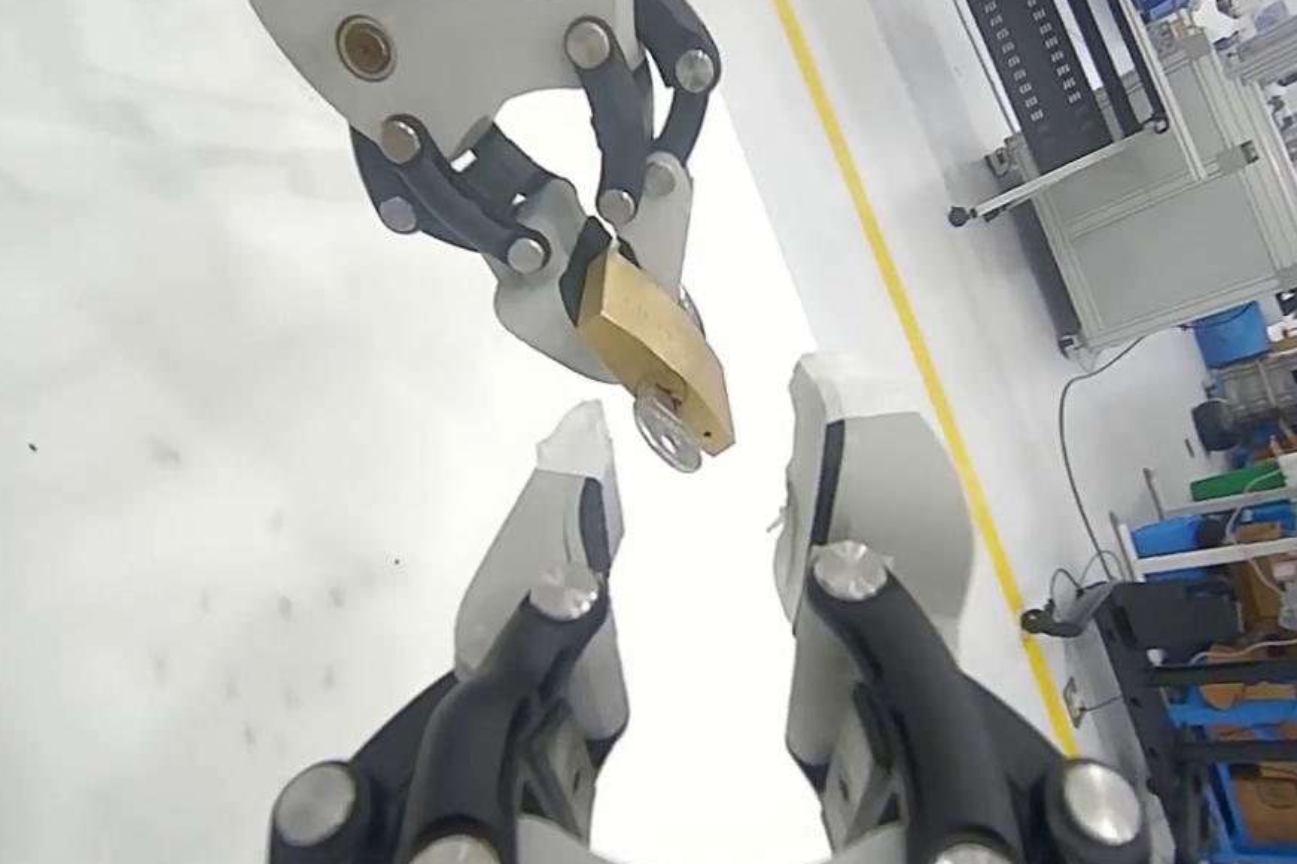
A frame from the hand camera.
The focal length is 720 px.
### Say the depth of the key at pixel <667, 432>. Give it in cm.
17.8 centimetres from the camera.

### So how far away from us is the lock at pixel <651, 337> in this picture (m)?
0.160 metres or so.

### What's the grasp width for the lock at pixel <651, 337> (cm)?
roughly 2.4 centimetres

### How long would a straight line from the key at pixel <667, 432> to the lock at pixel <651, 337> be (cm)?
About 2.9 centimetres.

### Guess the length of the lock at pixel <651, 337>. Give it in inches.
close to 2.0 inches

